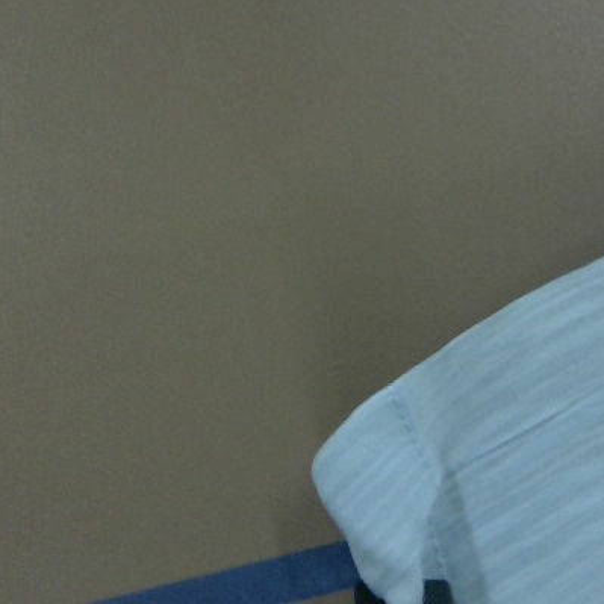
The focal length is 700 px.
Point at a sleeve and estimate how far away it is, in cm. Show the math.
Pixel: (376, 479)
Edge pixels: (339, 527), (439, 477)
Size in pixels = √((439 − 339)² + (527 − 477)²) = 112 px
Actual size ≈ 2.5 cm
Depth = focal length × actual size / size in pixels = 700 × 2.5 / 112 = 15.6 cm
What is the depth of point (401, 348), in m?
0.169
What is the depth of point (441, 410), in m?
0.162
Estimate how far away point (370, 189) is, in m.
0.178
